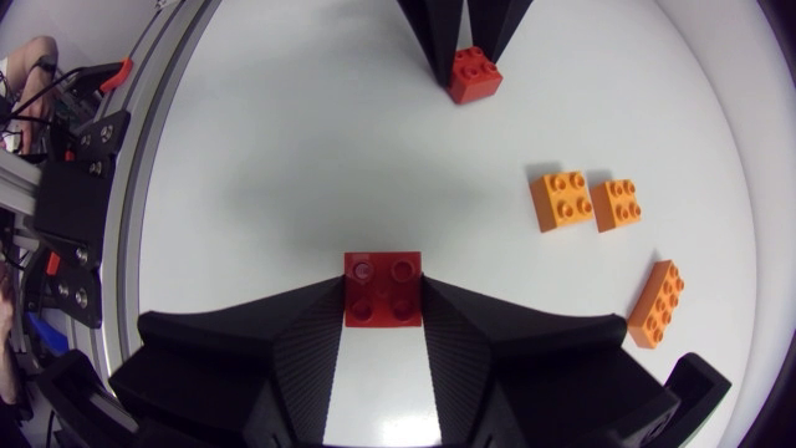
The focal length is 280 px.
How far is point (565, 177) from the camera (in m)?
0.144
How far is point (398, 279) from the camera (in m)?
0.111
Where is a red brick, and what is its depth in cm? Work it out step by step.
Location: (382, 289)
Edge pixels: (382, 251), (382, 327)
Apparent size = 327 - 251 = 76 px
True size ≈ 3.2 cm
Distance from the camera = focal length · true size / apparent size = 280 · 3.2 / 76 = 11.8 cm
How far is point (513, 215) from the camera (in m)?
0.157
